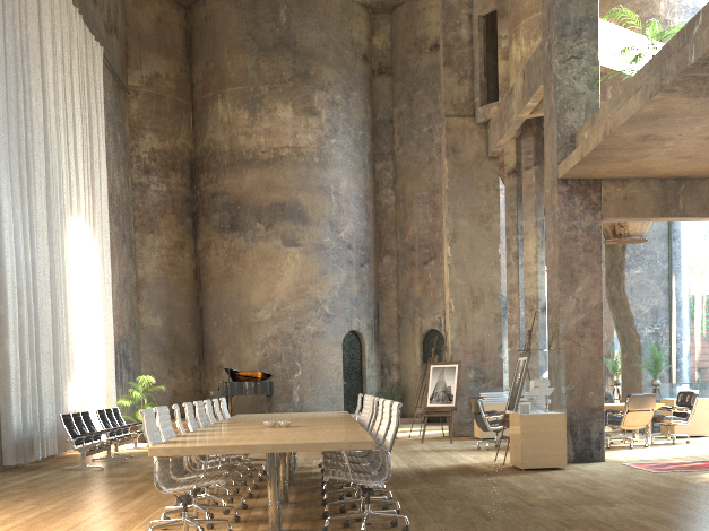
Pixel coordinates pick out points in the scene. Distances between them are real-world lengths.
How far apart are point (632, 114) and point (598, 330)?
3841mm

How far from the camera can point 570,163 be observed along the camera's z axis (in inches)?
511

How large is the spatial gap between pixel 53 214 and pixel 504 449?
347 inches

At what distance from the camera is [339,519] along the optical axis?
7.57m

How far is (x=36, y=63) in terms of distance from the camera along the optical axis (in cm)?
1795

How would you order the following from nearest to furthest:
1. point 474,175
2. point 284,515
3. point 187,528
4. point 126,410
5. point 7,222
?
point 187,528 → point 284,515 → point 7,222 → point 474,175 → point 126,410

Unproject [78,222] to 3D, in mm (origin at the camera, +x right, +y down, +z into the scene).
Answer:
(-5301, -774, 20079)

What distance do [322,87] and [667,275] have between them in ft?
37.6

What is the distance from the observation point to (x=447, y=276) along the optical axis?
20.7 meters

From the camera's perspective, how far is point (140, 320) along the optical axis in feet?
88.1

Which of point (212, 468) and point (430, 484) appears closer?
point (212, 468)

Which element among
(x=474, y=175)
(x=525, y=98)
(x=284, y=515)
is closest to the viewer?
(x=284, y=515)

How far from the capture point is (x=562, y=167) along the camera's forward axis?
43.9ft

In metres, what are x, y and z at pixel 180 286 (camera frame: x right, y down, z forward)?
(-4.72, 0.62, 27.78)

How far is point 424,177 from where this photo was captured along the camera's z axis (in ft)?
91.9

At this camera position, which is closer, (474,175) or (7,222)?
(7,222)

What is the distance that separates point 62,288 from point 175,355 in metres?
9.19

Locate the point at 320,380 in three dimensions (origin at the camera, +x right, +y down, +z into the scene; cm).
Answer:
(-92, 306, 2667)

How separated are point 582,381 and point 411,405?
14819 millimetres

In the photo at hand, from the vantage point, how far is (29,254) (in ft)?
53.7

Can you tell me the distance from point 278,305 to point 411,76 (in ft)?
24.3

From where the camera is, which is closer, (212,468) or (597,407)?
(212,468)

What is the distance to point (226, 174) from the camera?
27.6 meters
